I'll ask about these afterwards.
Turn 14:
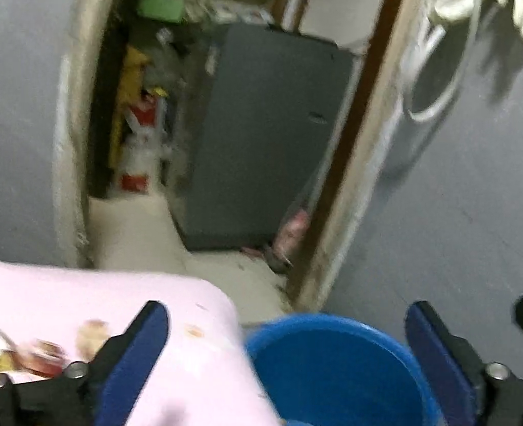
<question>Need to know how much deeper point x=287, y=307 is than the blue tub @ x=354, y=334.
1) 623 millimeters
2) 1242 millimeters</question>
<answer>1</answer>
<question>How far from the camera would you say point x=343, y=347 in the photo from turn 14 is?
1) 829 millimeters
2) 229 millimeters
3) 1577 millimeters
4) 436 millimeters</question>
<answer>4</answer>
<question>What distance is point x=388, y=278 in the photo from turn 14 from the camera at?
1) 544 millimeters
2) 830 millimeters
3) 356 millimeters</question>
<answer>2</answer>
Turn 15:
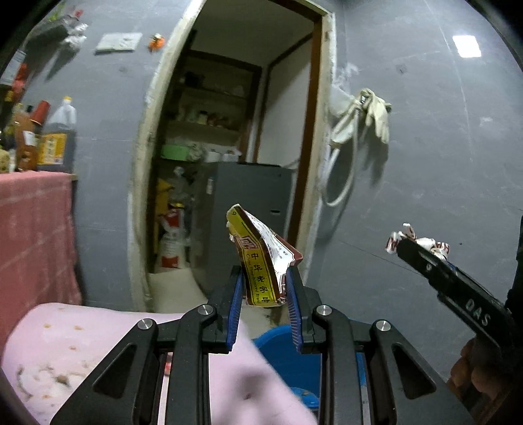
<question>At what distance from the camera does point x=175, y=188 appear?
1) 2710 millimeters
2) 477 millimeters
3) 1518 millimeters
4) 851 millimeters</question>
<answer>3</answer>
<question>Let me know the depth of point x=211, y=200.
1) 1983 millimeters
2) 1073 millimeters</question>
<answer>2</answer>
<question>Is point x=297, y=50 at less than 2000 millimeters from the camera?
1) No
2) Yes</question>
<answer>2</answer>
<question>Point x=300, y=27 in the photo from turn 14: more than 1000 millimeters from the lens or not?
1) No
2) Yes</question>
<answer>2</answer>
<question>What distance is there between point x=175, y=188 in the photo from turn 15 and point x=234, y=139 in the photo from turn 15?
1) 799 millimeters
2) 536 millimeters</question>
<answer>1</answer>
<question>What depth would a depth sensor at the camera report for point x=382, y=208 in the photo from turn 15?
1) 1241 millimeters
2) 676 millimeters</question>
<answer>2</answer>
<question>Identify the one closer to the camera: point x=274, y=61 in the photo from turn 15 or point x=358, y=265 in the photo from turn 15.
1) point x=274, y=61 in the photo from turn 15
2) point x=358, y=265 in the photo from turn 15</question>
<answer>2</answer>
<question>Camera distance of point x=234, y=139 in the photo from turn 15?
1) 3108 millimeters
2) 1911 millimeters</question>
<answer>2</answer>
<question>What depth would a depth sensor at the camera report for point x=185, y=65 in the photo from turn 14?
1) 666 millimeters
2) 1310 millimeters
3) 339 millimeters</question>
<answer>2</answer>
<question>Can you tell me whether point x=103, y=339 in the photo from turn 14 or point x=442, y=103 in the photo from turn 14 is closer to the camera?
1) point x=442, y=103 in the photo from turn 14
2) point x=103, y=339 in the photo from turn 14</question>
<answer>2</answer>
